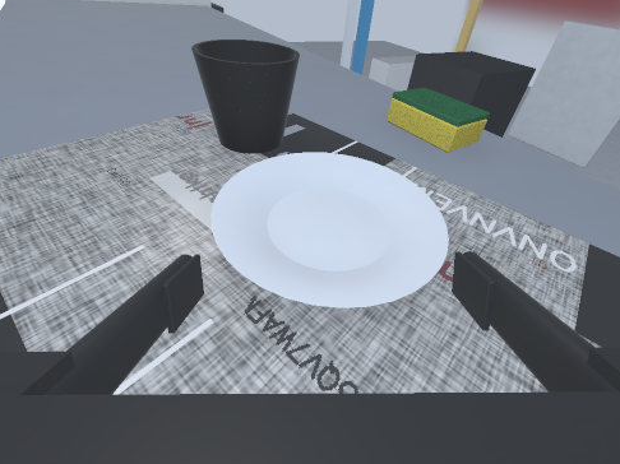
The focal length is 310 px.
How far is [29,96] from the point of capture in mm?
317

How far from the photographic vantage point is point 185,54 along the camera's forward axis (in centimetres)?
49.0

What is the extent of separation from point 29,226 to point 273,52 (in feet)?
0.71

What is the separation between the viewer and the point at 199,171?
0.776 ft

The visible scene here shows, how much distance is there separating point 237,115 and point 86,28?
0.58 metres

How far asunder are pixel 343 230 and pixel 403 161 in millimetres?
123

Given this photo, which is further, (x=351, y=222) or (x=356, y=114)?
(x=356, y=114)

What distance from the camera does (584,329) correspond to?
0.511 feet

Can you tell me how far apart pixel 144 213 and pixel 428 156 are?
24.4 centimetres

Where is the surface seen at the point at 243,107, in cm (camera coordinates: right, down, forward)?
(-5.0, -9.6, 22.7)

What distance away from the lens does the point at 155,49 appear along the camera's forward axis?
19.59 inches

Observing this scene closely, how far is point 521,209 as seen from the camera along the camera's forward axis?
0.23 meters

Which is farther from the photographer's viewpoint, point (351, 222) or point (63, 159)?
point (63, 159)

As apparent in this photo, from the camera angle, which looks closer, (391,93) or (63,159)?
(63,159)

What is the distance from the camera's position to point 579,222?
0.22 m

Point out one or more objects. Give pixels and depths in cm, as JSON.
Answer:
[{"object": "plate", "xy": [329, 230], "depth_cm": 19.2}, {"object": "sponge", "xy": [436, 119], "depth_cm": 28.8}, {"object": "cup", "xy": [248, 91], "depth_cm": 21.7}]

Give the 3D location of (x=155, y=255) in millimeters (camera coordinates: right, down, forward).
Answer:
(-84, 12, 173)

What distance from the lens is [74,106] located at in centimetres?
30.7
